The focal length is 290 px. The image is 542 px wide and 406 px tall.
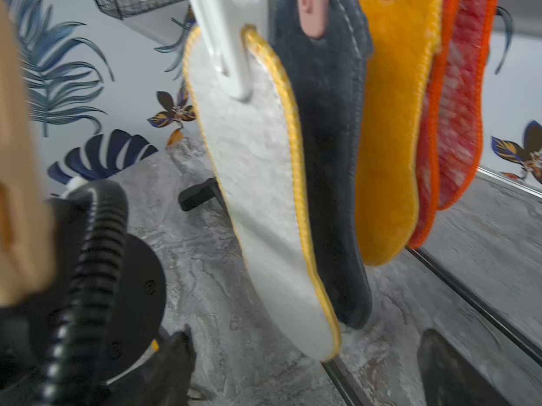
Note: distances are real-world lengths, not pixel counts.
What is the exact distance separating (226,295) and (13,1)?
0.57 meters

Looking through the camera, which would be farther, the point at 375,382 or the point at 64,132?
the point at 64,132

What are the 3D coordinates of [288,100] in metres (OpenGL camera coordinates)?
(0.007, 0.035, -0.103)

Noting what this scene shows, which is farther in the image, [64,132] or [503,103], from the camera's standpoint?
[64,132]

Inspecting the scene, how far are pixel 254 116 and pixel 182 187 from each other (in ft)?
1.74

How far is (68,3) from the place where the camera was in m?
0.56

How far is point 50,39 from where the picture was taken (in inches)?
22.40

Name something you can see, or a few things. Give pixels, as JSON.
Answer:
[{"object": "beige insole", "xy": [263, 198]}]

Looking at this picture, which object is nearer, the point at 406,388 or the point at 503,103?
the point at 406,388

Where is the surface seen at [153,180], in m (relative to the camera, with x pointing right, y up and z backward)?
(-0.246, 0.048, -0.654)

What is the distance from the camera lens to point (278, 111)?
0.353ft

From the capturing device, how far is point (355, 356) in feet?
1.13

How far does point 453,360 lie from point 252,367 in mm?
331

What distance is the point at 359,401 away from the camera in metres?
0.31

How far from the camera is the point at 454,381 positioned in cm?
7.2

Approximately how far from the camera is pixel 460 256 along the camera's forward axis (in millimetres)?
394

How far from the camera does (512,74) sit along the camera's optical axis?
0.40 m

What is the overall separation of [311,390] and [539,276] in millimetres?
329
